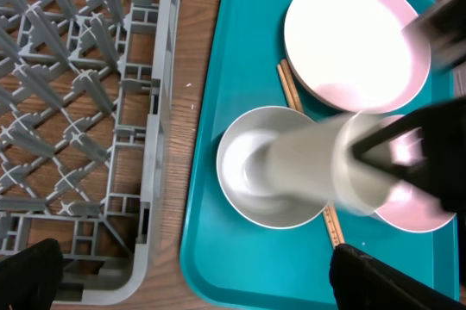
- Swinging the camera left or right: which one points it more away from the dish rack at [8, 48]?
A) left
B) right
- B
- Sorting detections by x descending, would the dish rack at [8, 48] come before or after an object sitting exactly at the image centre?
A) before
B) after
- B
